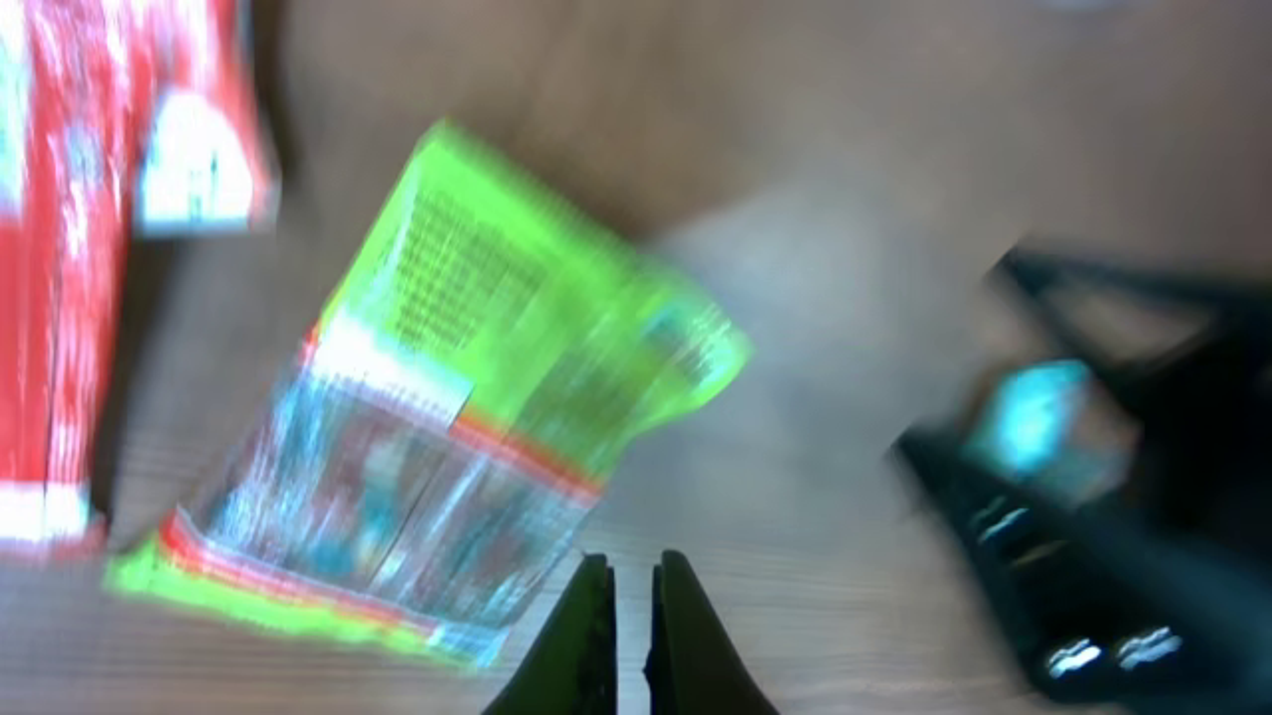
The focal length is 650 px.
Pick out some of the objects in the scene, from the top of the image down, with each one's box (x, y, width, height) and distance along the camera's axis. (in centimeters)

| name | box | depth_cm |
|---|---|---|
| red snack bag | [0, 0, 155, 558] | 13.6 |
| red snack bag | [135, 0, 141, 234] | 15.4 |
| green snack bag | [107, 125, 640, 540] | 21.8 |

